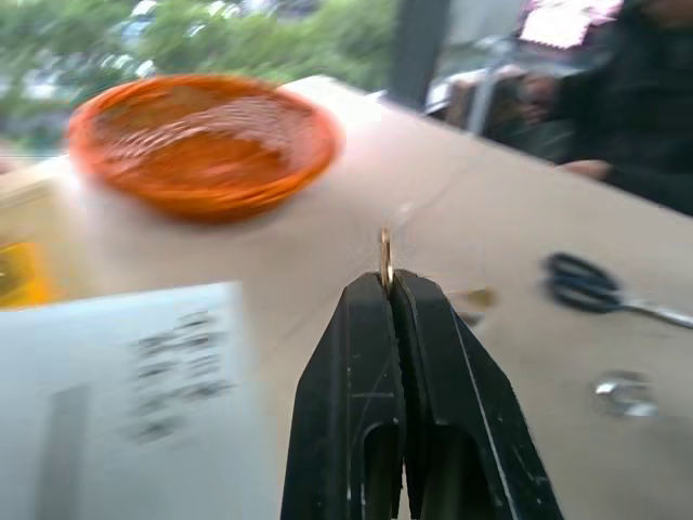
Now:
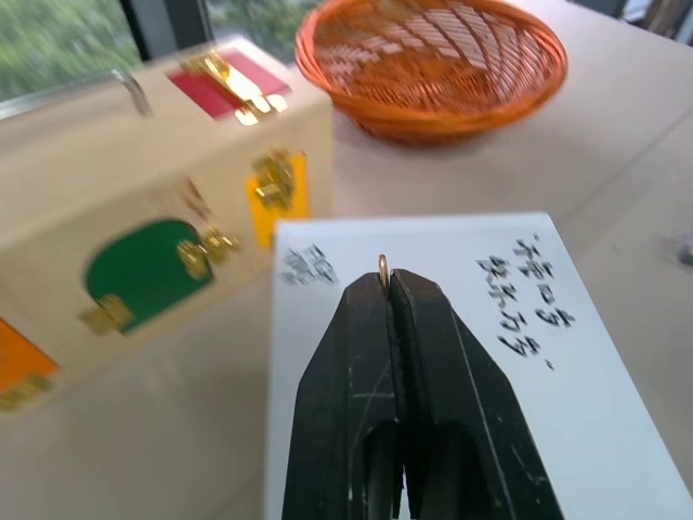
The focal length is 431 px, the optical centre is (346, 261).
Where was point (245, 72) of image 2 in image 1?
out of view
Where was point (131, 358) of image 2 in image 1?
out of view
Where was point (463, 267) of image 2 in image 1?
[142, 342]
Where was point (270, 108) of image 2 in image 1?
out of view
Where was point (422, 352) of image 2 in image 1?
on the gripper
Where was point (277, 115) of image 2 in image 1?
out of view
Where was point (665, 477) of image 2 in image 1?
out of view
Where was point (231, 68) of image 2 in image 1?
out of view
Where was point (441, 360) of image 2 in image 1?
on the gripper
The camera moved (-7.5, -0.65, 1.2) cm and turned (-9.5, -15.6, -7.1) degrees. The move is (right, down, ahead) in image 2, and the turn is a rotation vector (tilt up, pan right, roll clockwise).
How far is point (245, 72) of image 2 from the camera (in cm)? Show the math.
Same point in image 1: out of view, so can't triangulate
Depth by eye ≈ 24.9 cm
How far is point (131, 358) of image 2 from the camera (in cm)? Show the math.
Same point in image 1: out of view, so can't triangulate
Depth by eye ≈ 26.9 cm
